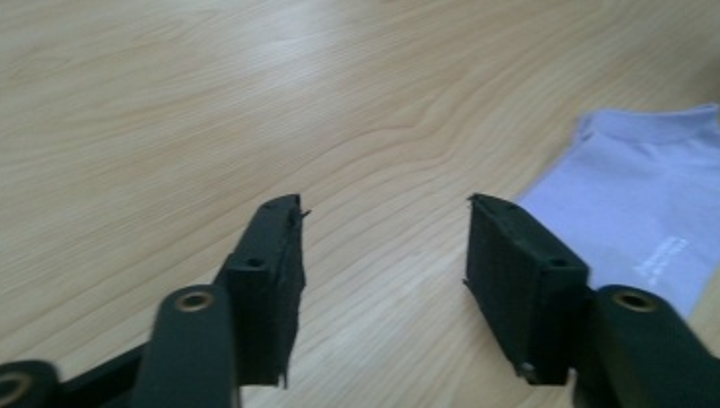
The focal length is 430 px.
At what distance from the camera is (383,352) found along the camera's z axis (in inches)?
6.67

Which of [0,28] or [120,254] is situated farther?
[0,28]

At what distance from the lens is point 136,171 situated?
20.6 centimetres

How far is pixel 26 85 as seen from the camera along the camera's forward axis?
0.23 meters

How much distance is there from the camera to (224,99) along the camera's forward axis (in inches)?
9.44

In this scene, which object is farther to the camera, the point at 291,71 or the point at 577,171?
the point at 291,71

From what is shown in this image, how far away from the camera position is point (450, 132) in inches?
9.56

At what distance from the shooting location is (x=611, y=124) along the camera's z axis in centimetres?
24.8

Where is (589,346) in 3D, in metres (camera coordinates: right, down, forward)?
(0.037, 0.023, 0.071)

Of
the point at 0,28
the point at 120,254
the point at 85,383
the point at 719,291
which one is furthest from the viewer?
the point at 0,28

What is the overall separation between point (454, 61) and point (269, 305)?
0.25 metres

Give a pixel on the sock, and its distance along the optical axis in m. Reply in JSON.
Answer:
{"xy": [656, 208], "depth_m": 0.221}

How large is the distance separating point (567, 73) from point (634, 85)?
0.04 meters

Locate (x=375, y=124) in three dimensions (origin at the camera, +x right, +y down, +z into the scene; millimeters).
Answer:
(9, -45, 240)

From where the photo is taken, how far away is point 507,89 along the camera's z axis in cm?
26.9

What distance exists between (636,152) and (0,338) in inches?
12.44

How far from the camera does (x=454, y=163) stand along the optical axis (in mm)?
230

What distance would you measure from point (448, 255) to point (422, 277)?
17mm
